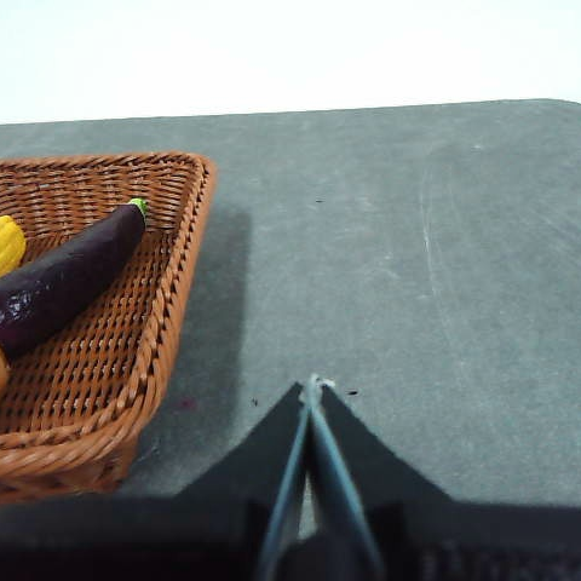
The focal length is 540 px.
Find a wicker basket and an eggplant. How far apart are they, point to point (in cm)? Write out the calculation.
Wicker basket: pixel (46, 454), depth: about 18.5 cm
Eggplant: pixel (24, 305), depth: about 28.1 cm
Offset in the image plane: about 7.5 cm
Depth offset = 28.1 - 18.5 = 9.6 cm
Straight-line distance = sqrt(offset in the image plane^2 + depth offset^2) = sqrt(7.5^2 + 9.6^2) = 12.2 cm
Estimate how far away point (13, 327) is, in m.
0.275
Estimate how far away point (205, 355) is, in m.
0.320
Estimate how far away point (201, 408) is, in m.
0.286
